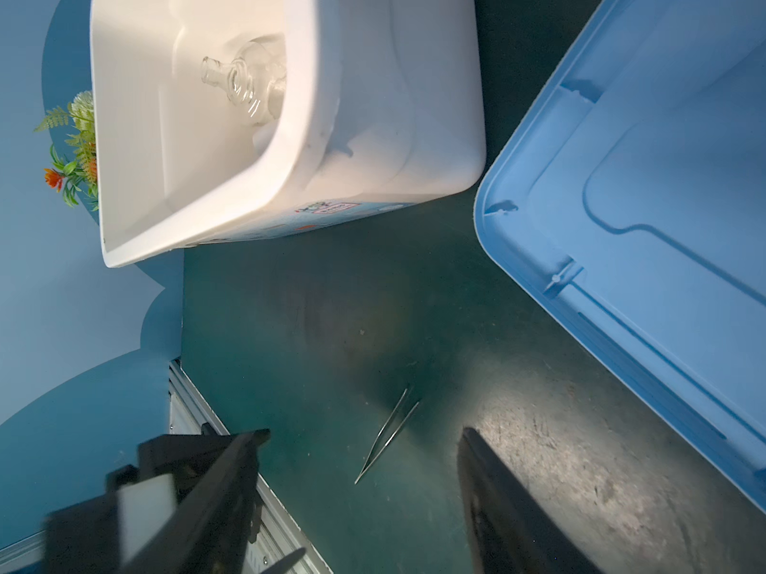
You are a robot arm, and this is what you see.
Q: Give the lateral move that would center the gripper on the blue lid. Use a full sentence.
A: Centering the tool tip on the blue lid calls for a sideways translation of 14.8 cm right.
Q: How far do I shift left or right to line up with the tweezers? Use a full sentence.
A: To line the gripper up with the tweezers, it needs to move 2.0 cm right.
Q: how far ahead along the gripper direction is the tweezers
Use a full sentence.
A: The forward offset of the tweezers from the gripper's fingertips along the tool axis is 13.4 cm.
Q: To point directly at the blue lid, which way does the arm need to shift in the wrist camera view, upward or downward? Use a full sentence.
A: Going by the hand-eye camera, the hand must shift toward the blue lid up.
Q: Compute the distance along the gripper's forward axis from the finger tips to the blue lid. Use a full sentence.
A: The forward distance from the fingertips along the approach axis to the blue lid is 9.4 cm.
